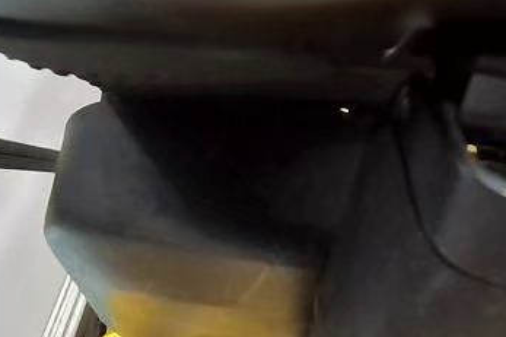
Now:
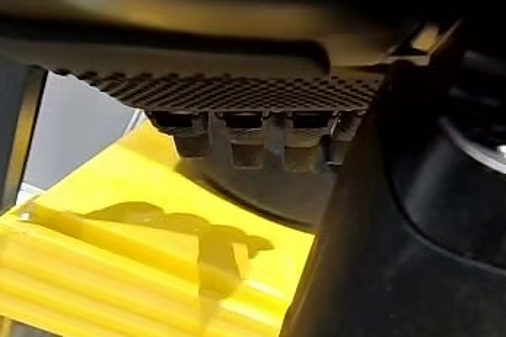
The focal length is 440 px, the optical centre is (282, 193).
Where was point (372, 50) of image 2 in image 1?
on the gripper
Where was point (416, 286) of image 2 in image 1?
on the gripper
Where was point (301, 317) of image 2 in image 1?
on the gripper
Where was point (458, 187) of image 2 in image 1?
on the gripper
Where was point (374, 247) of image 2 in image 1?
on the gripper
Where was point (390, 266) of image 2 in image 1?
on the gripper
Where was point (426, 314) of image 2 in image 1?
on the gripper
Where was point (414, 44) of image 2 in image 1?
on the gripper
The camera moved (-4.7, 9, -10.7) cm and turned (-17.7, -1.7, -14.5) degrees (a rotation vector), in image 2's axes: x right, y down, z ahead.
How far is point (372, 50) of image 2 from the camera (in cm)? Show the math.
Match in image 1: it moves with the camera, so can't triangulate
Estimated depth: about 6.0 cm
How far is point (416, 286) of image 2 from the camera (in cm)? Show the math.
Match in image 1: it moves with the camera, so can't triangulate
Estimated depth: about 6.3 cm
